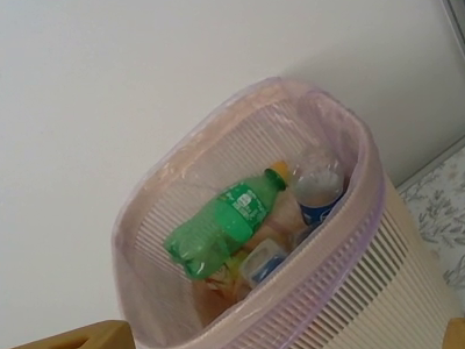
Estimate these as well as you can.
(1) width check, the green bottle near (221, 226) vs 100 millimetres: is it wider
Solution: No
(2) Which one's nearer, the green bottle near (221, 226) or the bin near (378, 318)?
Solution: The bin
(3) What is the longest measurement of the green bottle near (221, 226)?
Solution: ~146 millimetres
